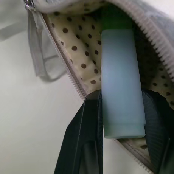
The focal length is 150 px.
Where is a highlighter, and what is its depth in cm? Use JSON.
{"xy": [121, 83], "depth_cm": 8.5}
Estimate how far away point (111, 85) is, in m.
0.085
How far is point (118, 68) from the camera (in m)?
0.088
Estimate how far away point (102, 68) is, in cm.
8.9
